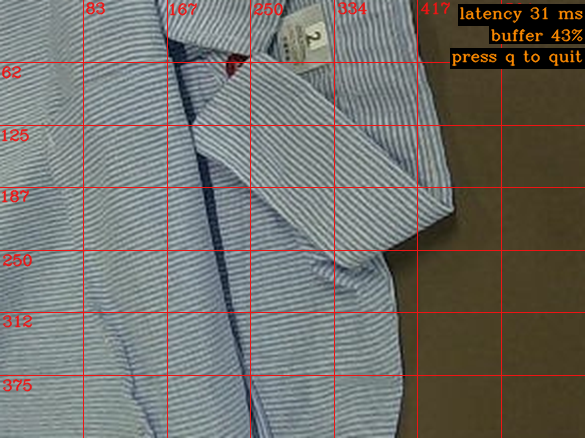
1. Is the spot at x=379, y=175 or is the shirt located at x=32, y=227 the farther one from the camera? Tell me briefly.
The shirt located at x=32, y=227, I'd say.
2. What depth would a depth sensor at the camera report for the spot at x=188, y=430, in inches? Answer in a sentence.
The spot at x=188, y=430 sits about 14.7 inches away.
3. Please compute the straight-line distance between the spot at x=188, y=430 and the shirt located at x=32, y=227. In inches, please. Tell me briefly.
Roughly 5.4 inches.
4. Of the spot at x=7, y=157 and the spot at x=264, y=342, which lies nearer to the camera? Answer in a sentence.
The spot at x=264, y=342 is closer to the camera.
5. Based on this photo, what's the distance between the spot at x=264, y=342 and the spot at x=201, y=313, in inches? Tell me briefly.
1.2 inches or so.
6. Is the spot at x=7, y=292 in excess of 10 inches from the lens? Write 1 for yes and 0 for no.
1
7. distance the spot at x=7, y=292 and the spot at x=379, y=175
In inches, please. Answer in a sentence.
I get 8.0 inches.
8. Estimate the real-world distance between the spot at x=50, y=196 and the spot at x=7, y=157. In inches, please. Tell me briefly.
Roughly 1.3 inches.
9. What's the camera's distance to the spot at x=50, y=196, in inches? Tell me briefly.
17.4 inches, roughly.
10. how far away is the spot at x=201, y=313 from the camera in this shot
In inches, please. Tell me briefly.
Approximately 15.0 inches.
